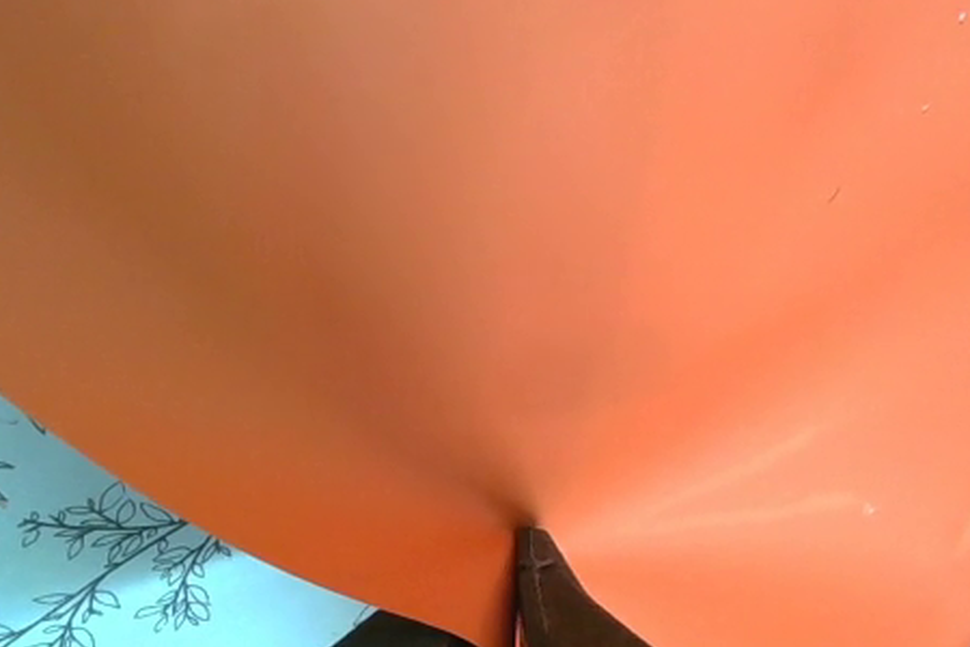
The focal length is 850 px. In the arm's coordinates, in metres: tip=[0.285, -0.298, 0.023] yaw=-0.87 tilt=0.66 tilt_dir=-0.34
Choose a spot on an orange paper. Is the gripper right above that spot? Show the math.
Orange paper: pixel (744, 253)
Spot straight below the gripper: (501, 539)
Error right in the picture ≈ 0.048 m
Error up in the picture ≈ 0.045 m
Picture right, in the arm's axes = (cos(yaw), sin(yaw)) = (cos(-0.87), sin(-0.87)) = (0.645, -0.764)
Picture up, in the arm's axes = (-sin(yaw), cos(yaw)) = (0.764, 0.645)
Move = error right · picture right + error up · picture up = 0.048 · (0.645, -0.764) + 0.045 · (0.764, 0.645) = (0.065, -0.008) m
Goal = tip + move = (0.285, -0.298) + (0.065, -0.008) = (0.350, -0.306) m
Length of the move = √(0.065² + (-0.008)²) = 0.065 m
Lined up (within 0.02 m)? 0.065 ≥ 0.02, so no
